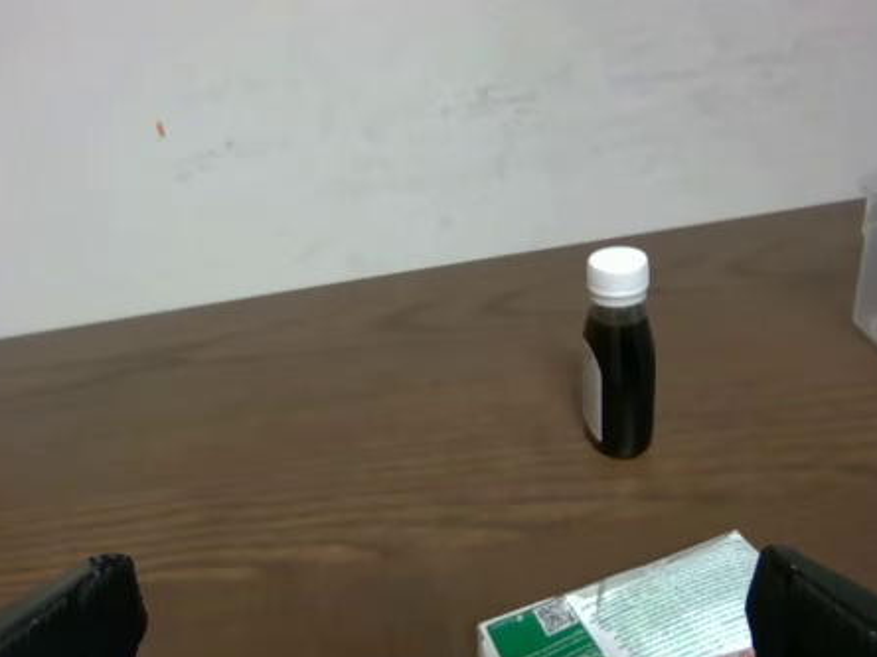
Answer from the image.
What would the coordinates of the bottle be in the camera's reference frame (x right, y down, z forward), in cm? (9.8, 0.4, 32.9)
